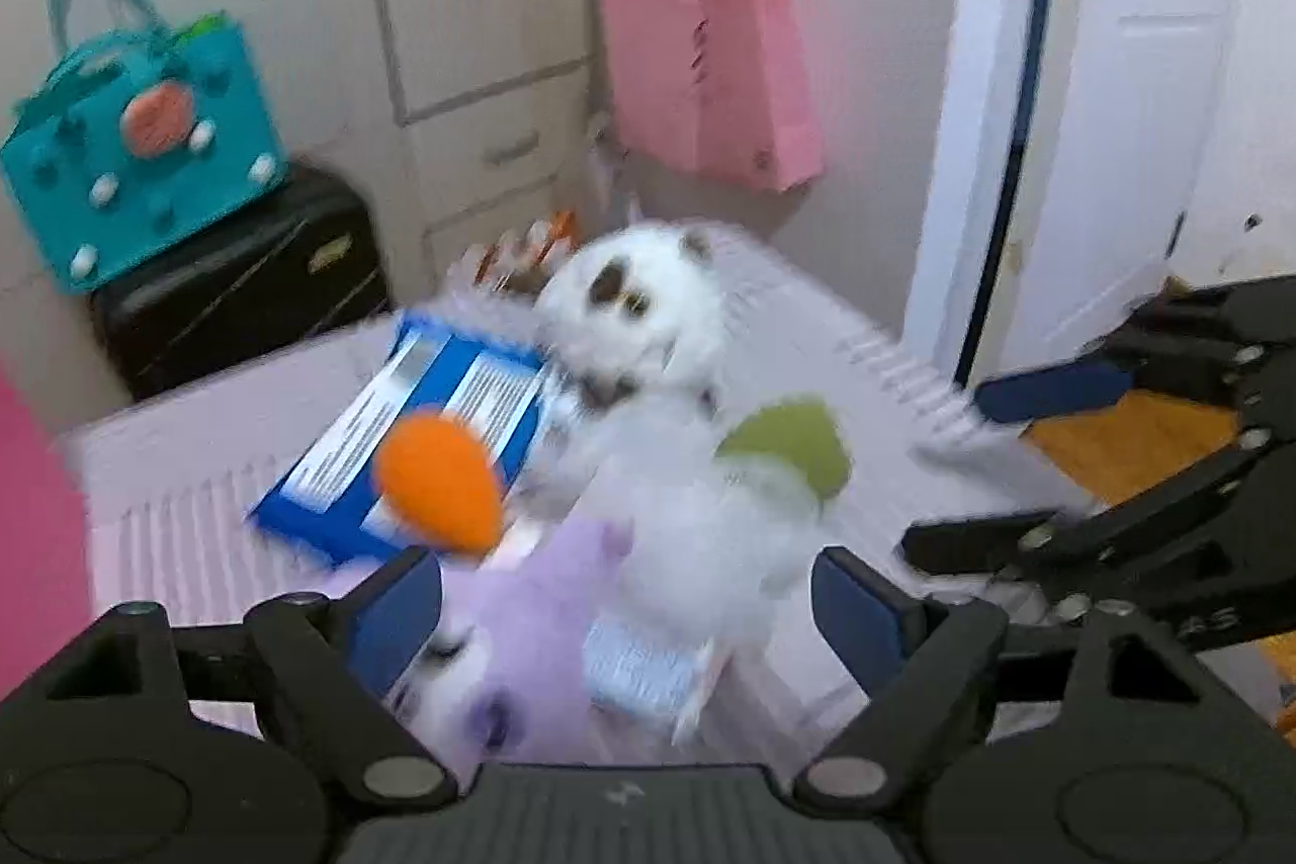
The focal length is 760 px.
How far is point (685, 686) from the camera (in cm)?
19.2
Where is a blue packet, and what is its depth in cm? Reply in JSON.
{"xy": [323, 505], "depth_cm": 24.9}
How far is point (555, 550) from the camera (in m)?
0.189
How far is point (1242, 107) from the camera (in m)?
1.016
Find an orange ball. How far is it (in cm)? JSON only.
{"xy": [436, 477], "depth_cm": 22.6}
